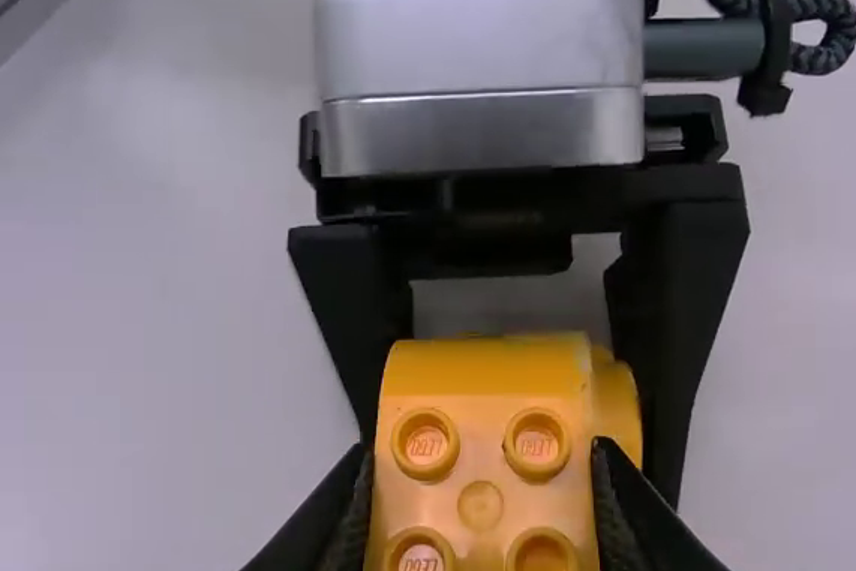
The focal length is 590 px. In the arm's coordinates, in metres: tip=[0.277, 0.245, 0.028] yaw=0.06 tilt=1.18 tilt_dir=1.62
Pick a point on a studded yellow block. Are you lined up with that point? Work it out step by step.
Studded yellow block: pixel (483, 504)
Going straight down, the gripper lands at: (485, 474)
Error right in the picture ≈ 0.000 m
Error up in the picture ≈ -0.007 m
Picture right, in the arm's axes = (cos(yaw), sin(yaw)) = (cos(0.06), sin(0.06)) = (0.998, 0.060)
Picture up, in the arm's axes = (-sin(yaw), cos(yaw)) = (-0.060, 0.998)
Move = error right × picture right + error up × picture up = 0.000 × (0.998, 0.060) + (-0.007) × (-0.060, 0.998) = (0.000, -0.007) m
Target = tip + move = (0.277, 0.245) + (0.000, -0.007) = (0.277, 0.238) m
Length of the move = √(0.000² + (-0.007)²) = 0.007 m
Lined up (within 0.02 m)? 0.007 < 0.02, so yes
